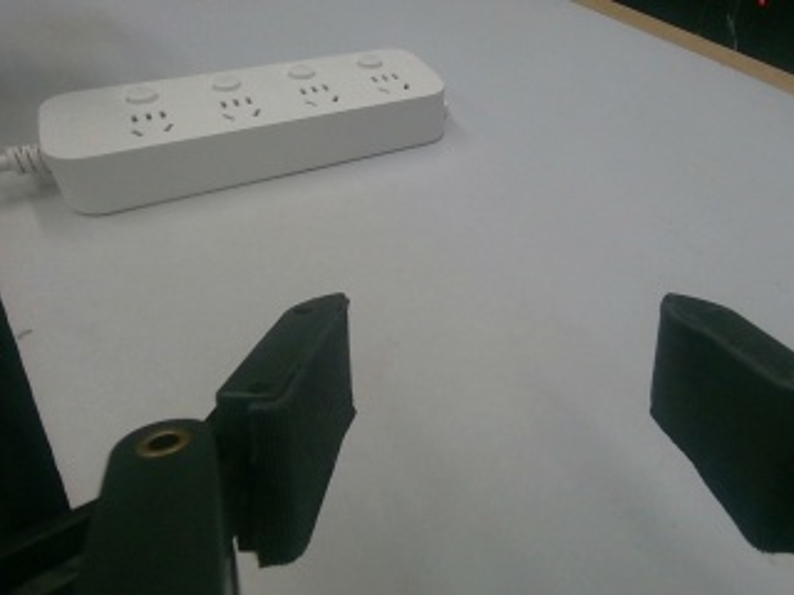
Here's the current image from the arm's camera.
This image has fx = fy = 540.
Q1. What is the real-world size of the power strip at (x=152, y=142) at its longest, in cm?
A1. The longest side of the power strip at (x=152, y=142) is approximately 19.6 centimeters.

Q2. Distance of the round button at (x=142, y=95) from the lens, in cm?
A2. In camera coordinates, the round button at (x=142, y=95) has a depth of 27.5 centimeters.

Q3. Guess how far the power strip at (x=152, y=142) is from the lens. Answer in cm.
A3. The camera is separated from the power strip at (x=152, y=142) by 24.8 centimeters.

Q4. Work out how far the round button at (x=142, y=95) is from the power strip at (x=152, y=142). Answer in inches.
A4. A string stretched from the round button at (x=142, y=95) to the power strip at (x=152, y=142) would measure 1.8 inches.

